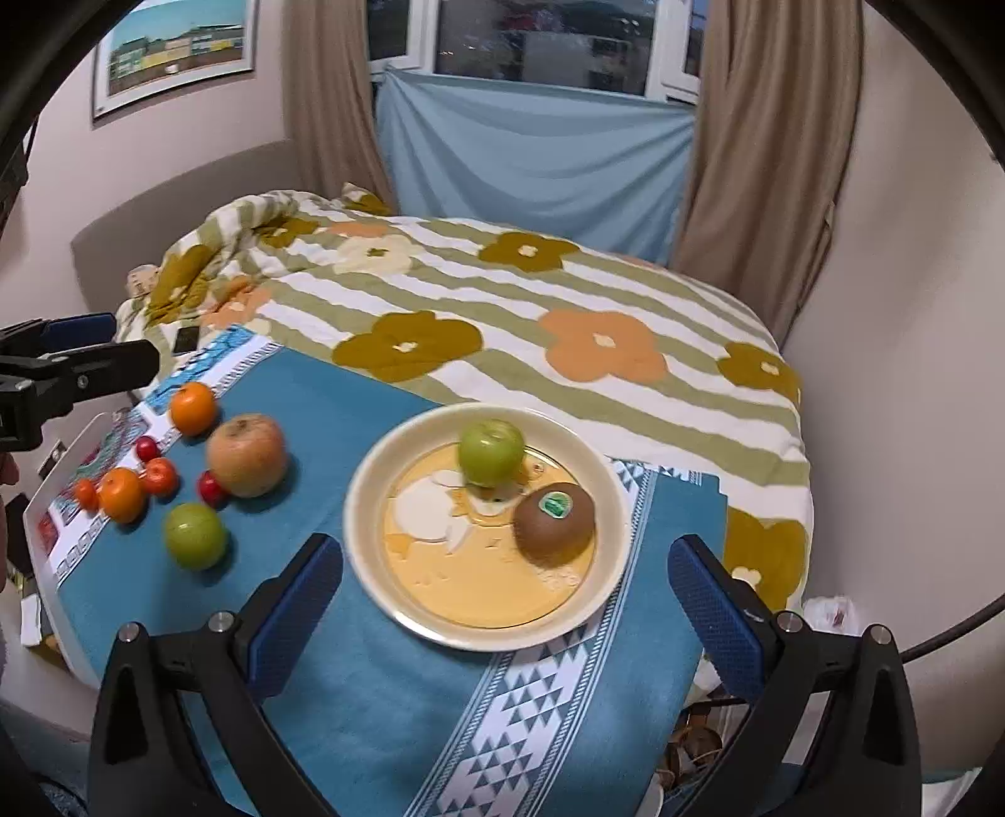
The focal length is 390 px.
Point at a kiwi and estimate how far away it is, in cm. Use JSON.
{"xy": [554, 523], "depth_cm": 24.6}
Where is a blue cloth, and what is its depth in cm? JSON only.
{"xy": [352, 679], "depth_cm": 20.0}
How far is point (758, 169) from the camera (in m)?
0.797
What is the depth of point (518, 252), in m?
1.058
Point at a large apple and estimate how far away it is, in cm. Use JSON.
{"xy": [247, 454], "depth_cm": 24.7}
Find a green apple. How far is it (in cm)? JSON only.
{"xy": [492, 451], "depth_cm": 27.6}
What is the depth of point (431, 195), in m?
1.450
